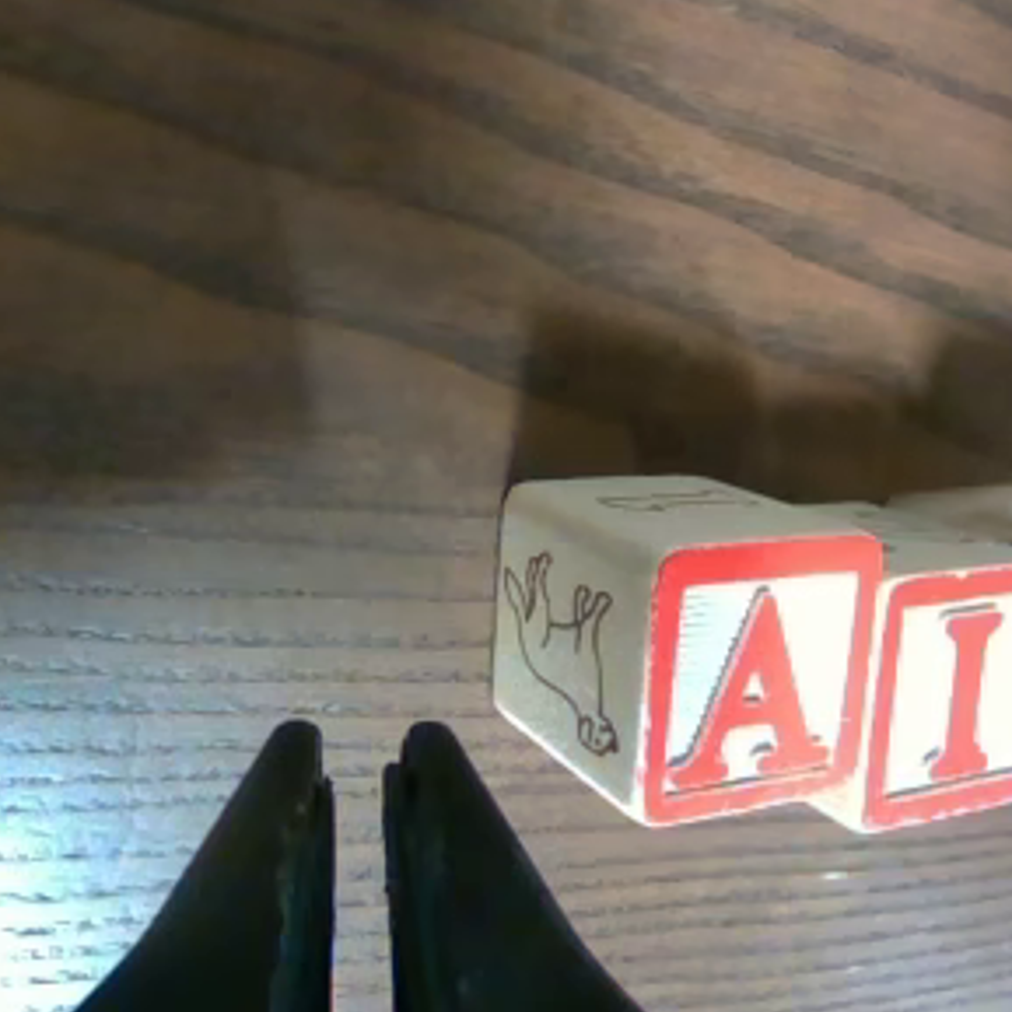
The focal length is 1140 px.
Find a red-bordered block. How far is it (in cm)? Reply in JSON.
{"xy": [758, 639], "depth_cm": 11.5}
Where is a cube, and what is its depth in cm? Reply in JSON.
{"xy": [968, 611], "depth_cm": 12.6}
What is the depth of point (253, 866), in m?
0.071
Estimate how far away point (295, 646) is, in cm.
12.8
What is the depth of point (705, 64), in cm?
13.8
